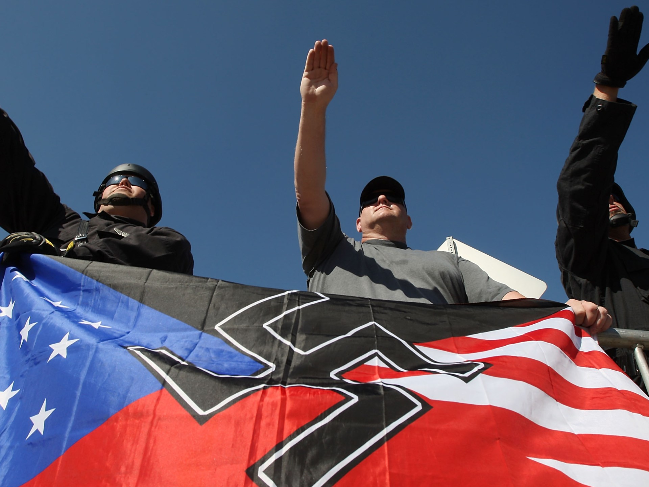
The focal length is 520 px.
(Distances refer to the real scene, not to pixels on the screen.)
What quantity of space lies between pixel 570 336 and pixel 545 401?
528 millimetres

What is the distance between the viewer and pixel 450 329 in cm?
232

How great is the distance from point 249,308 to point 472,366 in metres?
0.95

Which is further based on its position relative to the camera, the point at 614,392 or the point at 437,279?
the point at 437,279

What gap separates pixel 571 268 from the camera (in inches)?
128

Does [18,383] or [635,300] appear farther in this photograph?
[635,300]

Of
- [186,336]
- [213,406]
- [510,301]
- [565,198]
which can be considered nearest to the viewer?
[213,406]

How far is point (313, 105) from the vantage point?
298cm

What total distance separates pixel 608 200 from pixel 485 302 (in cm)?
130

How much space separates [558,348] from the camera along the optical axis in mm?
2281

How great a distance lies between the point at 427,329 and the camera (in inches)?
89.9

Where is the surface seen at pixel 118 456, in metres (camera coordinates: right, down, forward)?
(-0.63, 0.65, 1.58)

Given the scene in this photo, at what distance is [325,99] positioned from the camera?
3000 millimetres

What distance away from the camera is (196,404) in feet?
5.69

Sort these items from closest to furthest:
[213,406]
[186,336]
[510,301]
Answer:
[213,406]
[186,336]
[510,301]

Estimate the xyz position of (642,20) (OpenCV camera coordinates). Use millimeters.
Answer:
(2085, -1462, 3408)

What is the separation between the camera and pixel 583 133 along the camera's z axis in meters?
3.20

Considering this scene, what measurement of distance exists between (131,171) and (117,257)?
1.30m

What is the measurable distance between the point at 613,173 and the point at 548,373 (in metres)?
1.63

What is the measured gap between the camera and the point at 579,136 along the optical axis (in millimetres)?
3229

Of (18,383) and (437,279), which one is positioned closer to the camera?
(18,383)

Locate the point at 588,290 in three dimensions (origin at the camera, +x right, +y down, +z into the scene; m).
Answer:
(1.63, 0.29, 3.20)

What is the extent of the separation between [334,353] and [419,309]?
548 millimetres
